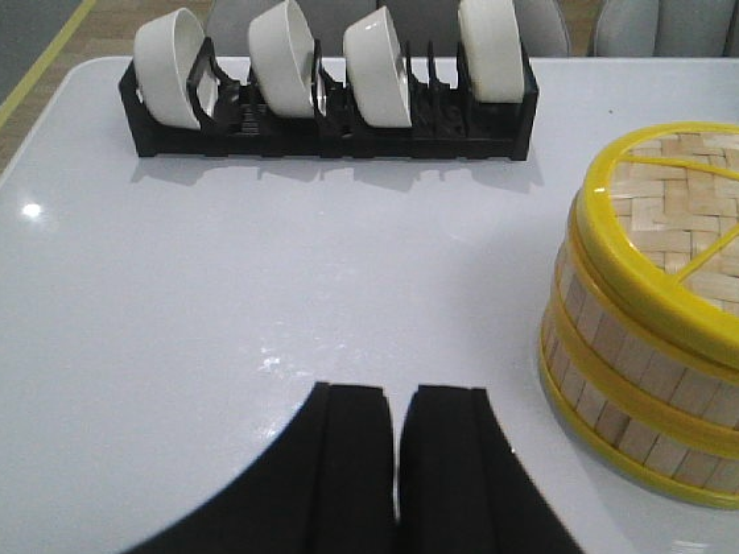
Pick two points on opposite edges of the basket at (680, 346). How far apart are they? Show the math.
True span ≈ 24.6 cm
Opposite edges: (679, 124), (679, 496)
Span in pixels = 496 - 124 = 372 px
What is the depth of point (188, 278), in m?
0.54
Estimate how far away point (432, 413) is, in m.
0.10
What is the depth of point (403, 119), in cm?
64.3
